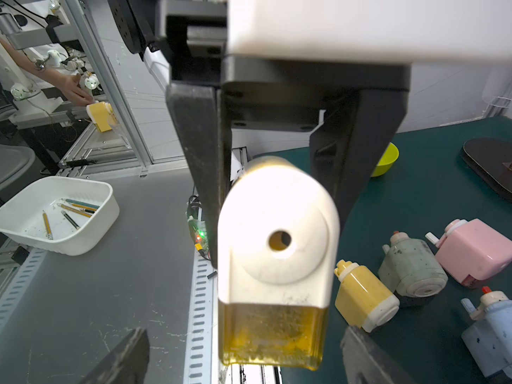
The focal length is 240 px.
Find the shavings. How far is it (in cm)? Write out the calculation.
Position in the image: (262, 318)
Endpoints: (219, 331), (324, 339)
Size in pixels = √((324 - 219)² + (339 - 331)²) = 105 px
Real size ≈ 4.5 cm
Distance = focal length · real size / size in pixels = 240 · 4.5 / 105 = 10.3 cm
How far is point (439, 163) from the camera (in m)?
0.583
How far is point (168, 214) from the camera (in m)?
0.556
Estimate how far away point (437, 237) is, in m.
0.446
